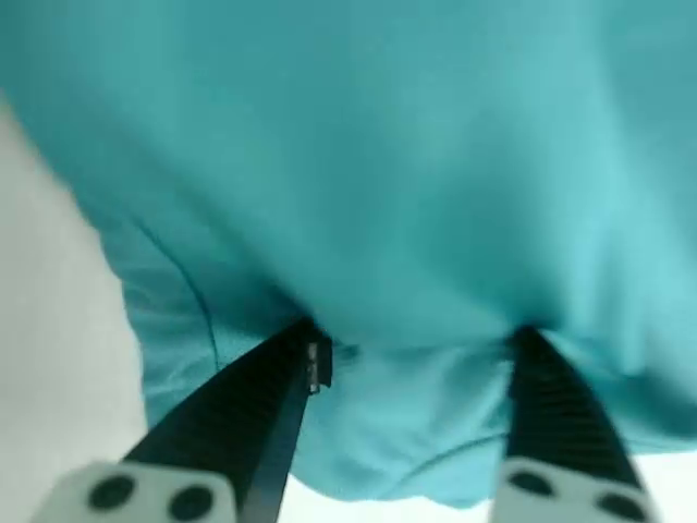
The depth of pixel x=54, y=369 is 124mm.
From the lens, pixel x=92, y=341 is about 124mm away.
Pixel x=34, y=460 is at a depth of 130mm.
The depth of pixel x=584, y=390 is 100mm.
From where the picture was taken, pixel x=129, y=500 is about 70mm away.
The distance from pixel x=129, y=500 to pixel x=584, y=390 is 84mm.
The depth of pixel x=514, y=311 is 122mm.
